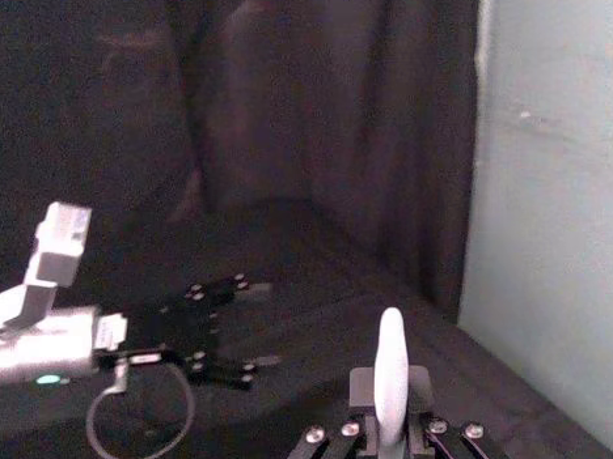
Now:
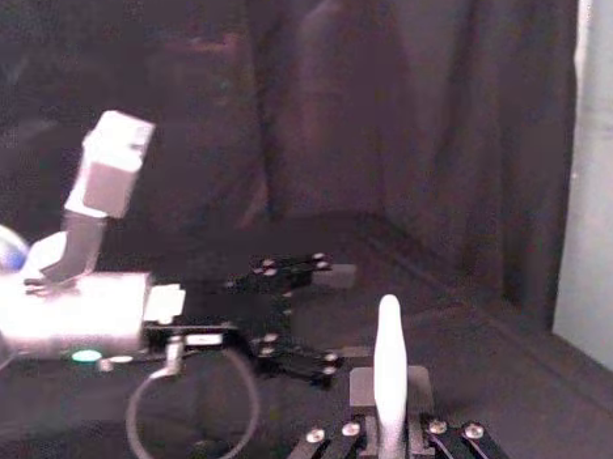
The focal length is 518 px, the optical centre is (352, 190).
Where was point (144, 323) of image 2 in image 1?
[94, 351]
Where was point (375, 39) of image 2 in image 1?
[297, 38]
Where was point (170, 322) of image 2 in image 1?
[116, 348]
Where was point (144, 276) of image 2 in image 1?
[91, 312]
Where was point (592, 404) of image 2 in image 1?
[464, 379]
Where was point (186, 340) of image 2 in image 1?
[131, 360]
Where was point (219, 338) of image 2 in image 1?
[158, 356]
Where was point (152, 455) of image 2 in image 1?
[110, 451]
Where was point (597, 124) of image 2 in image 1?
[498, 120]
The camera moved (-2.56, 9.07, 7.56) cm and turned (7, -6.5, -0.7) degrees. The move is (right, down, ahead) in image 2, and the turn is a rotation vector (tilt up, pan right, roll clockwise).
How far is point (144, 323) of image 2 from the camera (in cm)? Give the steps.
Same point in image 1: (94, 351)
Lens distortion: small
With the camera's turn undone = (94, 351) rotated by (-7, 6.5, 0.7) degrees = (152, 411)
Parallax in y = 411 − 323 = 88 px
Pixels from centre = 411 − 190 = 221 px
Depth = (focal length × move down − pixels from centre × move ahead) ÷ parallax = (518 × 9.07 − 221 × 7.56) ÷ 88 = (4698.26 − 1670.76) ÷ 88 = 3027.5 ÷ 88 = 34.4 cm
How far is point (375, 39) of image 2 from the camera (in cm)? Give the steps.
Same point in image 1: (297, 38)
Lens distortion: small
With the camera's turn undone = (297, 38) rotated by (-7, 6.5, 0.7) degrees = (358, 105)
Parallax in y = 105 − 39 = 66 px
Pixels from centre = 105 − 190 = -85 px
Depth = (focal length × move down − pixels from centre × move ahead) ÷ parallax = (518 × 9.07 − (-85) × 7.56) ÷ 66 = (4698.26 − (-642.6)) ÷ 66 = 5340.86 ÷ 66 = 80.9 cm
